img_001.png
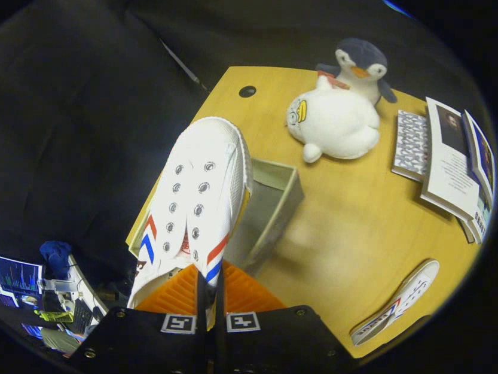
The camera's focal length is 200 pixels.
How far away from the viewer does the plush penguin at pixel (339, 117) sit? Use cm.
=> 30.2 cm
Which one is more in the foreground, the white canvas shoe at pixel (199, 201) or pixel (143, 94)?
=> the white canvas shoe at pixel (199, 201)
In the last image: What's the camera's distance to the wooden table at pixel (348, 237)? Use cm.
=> 33.5 cm
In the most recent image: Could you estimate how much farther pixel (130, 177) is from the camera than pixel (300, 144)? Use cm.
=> 39.6 cm
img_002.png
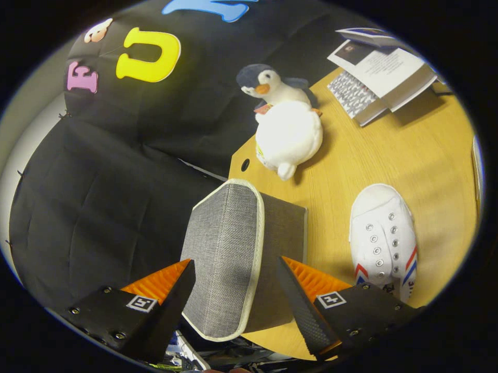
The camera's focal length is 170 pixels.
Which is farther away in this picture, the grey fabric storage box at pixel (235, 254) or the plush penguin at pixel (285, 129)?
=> the plush penguin
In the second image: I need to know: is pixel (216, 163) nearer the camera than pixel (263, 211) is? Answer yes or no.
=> no
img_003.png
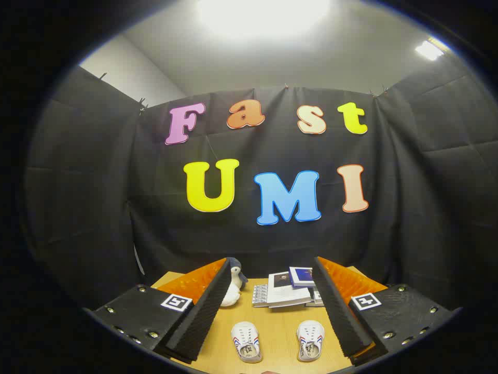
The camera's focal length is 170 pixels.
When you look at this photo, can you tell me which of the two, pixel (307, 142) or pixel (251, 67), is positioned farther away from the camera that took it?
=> pixel (251, 67)
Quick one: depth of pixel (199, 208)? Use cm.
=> 96.8 cm
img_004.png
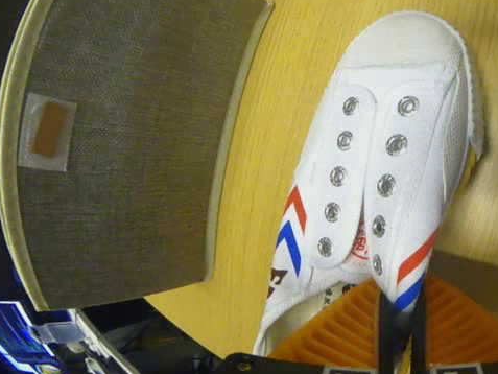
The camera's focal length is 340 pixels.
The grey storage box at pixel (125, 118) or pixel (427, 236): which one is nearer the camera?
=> pixel (427, 236)
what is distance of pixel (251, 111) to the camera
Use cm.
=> 25.9 cm
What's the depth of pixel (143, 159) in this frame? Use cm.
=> 22.2 cm
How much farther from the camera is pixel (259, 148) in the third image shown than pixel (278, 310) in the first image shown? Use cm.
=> 89.8 cm
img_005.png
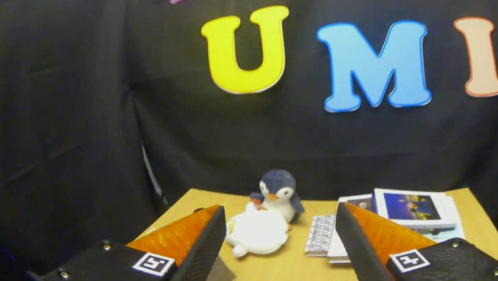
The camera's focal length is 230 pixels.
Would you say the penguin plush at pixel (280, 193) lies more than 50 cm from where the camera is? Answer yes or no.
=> yes
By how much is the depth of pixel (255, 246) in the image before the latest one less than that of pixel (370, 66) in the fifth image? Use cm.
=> 31.7 cm
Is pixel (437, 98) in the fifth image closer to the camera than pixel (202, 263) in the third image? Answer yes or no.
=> yes
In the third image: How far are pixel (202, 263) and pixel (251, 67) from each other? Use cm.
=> 246.5 cm
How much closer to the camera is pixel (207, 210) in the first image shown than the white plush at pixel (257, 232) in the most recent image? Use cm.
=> 41.9 cm
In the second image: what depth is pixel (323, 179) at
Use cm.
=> 31.3 cm
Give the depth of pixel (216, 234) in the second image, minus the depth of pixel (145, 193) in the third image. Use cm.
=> -86.5 cm
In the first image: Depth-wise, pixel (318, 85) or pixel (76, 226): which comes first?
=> pixel (318, 85)
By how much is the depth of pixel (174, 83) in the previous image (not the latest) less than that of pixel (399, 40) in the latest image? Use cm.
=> 29.4 cm
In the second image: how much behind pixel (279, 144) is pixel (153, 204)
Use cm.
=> 55.9 cm
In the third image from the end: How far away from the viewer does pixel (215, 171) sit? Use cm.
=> 99.0 cm
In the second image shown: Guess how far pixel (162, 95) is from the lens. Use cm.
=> 57.9 cm
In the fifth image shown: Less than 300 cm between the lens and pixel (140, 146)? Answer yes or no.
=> yes
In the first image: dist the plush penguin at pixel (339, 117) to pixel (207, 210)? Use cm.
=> 30.4 cm
